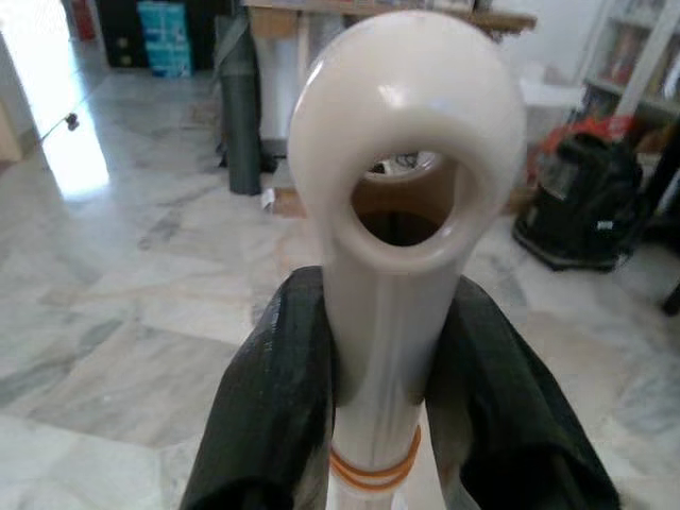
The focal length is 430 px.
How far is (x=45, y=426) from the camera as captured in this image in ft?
2.656

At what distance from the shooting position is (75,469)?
76.0cm

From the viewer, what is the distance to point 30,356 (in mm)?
923

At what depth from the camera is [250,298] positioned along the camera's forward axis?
3.735ft

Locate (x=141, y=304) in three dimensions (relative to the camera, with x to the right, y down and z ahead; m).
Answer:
(-0.502, 0.126, 1.075)

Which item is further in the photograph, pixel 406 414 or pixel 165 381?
pixel 165 381

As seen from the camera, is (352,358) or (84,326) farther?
(84,326)

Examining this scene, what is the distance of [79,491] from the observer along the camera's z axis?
73.5 cm

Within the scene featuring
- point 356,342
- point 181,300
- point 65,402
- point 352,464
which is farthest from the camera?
point 181,300

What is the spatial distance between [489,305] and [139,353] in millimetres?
1015

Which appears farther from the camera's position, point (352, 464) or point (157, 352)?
point (157, 352)

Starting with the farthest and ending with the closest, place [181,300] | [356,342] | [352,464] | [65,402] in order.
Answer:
[181,300]
[65,402]
[352,464]
[356,342]

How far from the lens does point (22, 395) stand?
85.3cm

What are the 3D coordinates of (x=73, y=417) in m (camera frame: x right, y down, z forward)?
(-0.518, 0.314, 0.827)

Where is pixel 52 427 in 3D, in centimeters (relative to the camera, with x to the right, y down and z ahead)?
(-54.6, 32.7, 80.9)

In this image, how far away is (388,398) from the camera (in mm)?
81

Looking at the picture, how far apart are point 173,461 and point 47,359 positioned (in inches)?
15.22

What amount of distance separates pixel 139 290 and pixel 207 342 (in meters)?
0.272

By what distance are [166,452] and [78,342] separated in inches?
14.15

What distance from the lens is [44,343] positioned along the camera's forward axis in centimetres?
95.1

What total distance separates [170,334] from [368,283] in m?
1.044

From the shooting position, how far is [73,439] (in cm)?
79.6

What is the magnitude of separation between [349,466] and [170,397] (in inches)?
34.78
